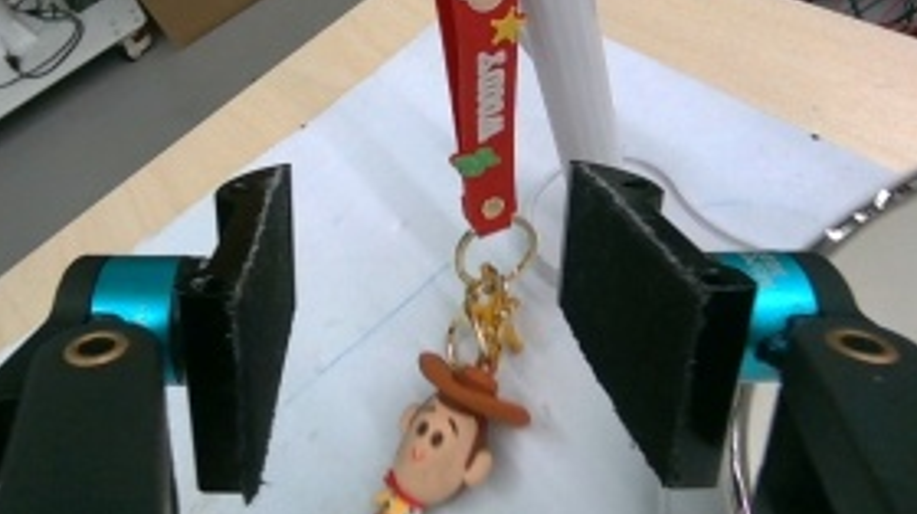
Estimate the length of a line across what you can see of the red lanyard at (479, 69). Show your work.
Actual size ≈ 1.8 cm
Endpoints: (447, 72), (516, 66)
Size in the image = sqrt((516 - 447)^2 + (72 - 66)^2) = 69 px
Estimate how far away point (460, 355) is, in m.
0.262
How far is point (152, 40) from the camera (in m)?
1.846
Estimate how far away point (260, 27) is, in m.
1.700
